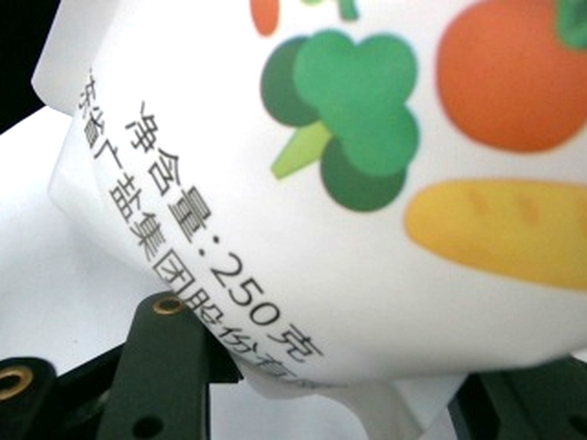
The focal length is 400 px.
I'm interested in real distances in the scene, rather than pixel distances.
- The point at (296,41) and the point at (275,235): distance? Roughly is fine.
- They're about 1 in apart.
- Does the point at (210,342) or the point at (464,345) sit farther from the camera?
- The farther one is the point at (210,342).
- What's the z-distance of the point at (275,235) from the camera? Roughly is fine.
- The depth is 2 in.
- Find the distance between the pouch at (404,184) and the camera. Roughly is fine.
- Depth: 2 in.
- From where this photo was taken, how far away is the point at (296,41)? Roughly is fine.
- I'd say 2 in.
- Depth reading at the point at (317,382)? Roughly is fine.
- Around 3 in.
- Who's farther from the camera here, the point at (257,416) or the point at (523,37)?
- The point at (257,416) is further.
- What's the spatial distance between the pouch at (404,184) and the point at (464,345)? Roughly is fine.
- 1 in
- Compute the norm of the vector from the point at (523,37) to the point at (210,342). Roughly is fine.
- ~3 in
